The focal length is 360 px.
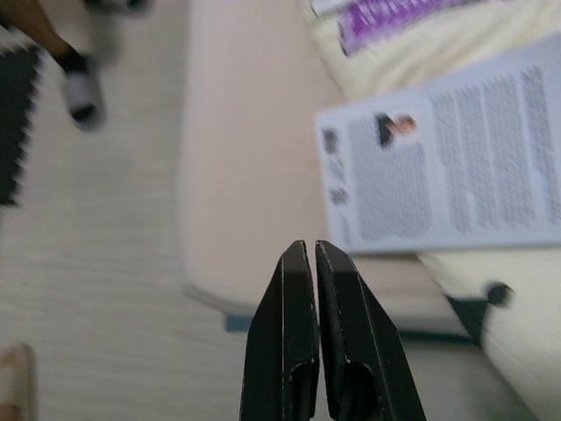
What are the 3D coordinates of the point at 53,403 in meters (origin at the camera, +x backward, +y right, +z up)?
(-0.861, -0.551, -0.479)

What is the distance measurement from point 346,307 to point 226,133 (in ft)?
1.269

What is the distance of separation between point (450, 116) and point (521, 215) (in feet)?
0.310

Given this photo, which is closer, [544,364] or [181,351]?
[544,364]

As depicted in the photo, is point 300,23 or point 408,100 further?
point 300,23

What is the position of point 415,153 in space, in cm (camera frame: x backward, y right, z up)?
(-30.8, 11.7, 4.6)

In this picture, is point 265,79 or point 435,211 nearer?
point 435,211

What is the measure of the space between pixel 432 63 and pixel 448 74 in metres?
0.049

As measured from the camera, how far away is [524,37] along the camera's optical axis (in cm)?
31.3

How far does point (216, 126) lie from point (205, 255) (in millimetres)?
161

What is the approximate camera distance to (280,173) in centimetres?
40.6

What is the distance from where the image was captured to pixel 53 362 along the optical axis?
895 millimetres

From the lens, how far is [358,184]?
1.138ft

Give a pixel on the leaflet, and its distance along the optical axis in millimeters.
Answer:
(447,167), 297 millimeters

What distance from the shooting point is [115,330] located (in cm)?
86.7

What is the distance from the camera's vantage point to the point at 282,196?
15.70 inches

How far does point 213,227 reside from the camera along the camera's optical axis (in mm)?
413

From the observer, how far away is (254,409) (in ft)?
0.203
